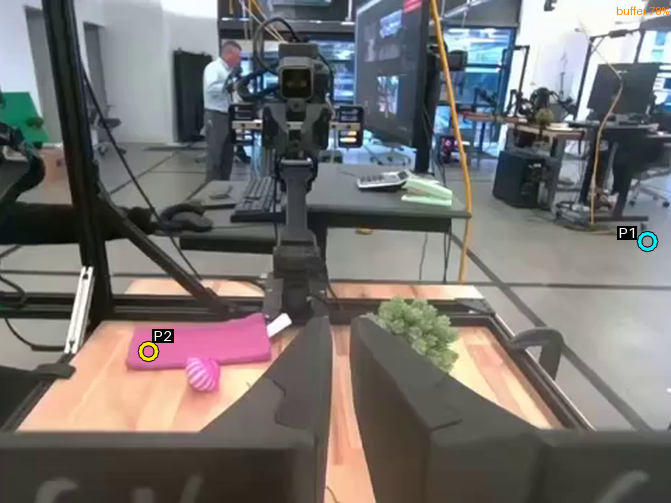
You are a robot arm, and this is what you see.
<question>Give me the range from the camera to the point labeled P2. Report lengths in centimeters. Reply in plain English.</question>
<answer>71.2 centimeters from the camera.</answer>
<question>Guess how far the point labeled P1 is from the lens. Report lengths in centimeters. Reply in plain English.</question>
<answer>About 404.6 centimeters.</answer>
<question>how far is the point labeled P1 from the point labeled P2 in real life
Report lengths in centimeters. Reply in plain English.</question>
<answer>447.4 centimeters</answer>
